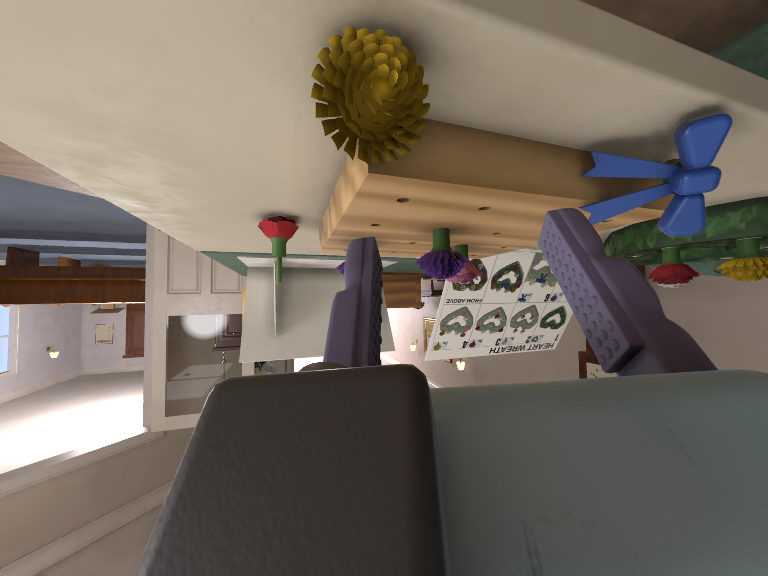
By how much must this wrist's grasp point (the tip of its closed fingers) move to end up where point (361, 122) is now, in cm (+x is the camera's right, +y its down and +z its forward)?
(-0.8, -5.7, 0.8)

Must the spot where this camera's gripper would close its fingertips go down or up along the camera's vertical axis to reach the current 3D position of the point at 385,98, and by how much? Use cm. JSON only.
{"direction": "up", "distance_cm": 6.4}

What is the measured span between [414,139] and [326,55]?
1.98 inches

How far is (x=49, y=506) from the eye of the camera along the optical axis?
6.821 ft

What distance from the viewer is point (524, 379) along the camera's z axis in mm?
3702

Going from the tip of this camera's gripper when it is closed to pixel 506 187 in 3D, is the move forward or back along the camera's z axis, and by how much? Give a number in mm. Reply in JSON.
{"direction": "forward", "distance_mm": 79}

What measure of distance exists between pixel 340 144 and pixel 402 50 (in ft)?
0.146

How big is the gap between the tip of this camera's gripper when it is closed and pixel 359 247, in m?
0.012

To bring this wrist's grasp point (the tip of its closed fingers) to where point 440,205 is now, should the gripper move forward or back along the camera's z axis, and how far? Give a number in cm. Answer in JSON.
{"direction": "forward", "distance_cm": 10.8}

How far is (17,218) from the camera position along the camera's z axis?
2.970m

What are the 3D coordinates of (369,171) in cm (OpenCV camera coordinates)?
(-0.8, -6.8, 16.7)

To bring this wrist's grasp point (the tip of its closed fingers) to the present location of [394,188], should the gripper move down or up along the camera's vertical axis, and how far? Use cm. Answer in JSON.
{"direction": "up", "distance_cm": 5.0}

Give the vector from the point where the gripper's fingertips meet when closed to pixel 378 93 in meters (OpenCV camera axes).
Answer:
(-0.001, -0.065, 0.000)

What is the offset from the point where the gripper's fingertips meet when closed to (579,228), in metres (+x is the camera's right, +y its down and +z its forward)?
(0.065, -0.004, -0.024)

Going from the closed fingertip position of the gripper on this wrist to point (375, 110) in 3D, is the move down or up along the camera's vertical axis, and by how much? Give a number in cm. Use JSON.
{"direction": "up", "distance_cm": 6.0}

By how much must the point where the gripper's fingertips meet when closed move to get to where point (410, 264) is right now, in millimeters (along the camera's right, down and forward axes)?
(86, -60, 800)

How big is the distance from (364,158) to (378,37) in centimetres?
4.7

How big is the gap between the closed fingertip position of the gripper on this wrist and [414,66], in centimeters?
7.9

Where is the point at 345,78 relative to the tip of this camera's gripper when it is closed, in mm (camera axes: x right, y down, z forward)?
(-14, -67, -5)

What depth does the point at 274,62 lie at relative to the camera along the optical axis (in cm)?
13.6
